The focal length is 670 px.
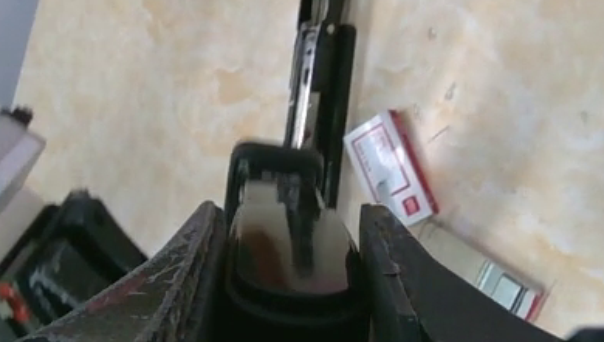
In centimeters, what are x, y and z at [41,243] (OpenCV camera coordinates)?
(-11.8, 3.2, 30.9)

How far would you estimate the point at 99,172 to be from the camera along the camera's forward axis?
632 mm

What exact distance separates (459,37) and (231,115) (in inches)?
7.75

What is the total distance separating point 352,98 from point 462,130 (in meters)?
0.083

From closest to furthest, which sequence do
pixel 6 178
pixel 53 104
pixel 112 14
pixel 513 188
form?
1. pixel 6 178
2. pixel 513 188
3. pixel 112 14
4. pixel 53 104

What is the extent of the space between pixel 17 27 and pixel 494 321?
0.775 m

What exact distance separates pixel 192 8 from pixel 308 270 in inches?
18.58

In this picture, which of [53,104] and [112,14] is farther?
[53,104]

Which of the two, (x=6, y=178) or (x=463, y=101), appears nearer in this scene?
(x=6, y=178)

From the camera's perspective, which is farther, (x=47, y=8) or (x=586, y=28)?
(x=47, y=8)

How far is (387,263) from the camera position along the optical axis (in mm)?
101

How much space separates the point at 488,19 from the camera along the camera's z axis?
372 mm

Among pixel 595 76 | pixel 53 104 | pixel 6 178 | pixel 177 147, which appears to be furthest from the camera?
pixel 53 104

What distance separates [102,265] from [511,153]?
220mm

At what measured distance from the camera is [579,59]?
1.110ft

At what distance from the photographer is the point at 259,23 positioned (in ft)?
1.613

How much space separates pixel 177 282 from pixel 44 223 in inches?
10.09

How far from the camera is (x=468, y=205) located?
381mm

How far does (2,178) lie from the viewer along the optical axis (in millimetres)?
267

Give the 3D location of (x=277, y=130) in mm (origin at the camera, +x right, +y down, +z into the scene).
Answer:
(-17, -29, 481)

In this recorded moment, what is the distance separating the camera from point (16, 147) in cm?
27.9

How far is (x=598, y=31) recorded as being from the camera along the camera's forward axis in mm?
332

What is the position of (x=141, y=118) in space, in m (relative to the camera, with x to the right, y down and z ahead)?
(-0.140, -0.047, 0.588)
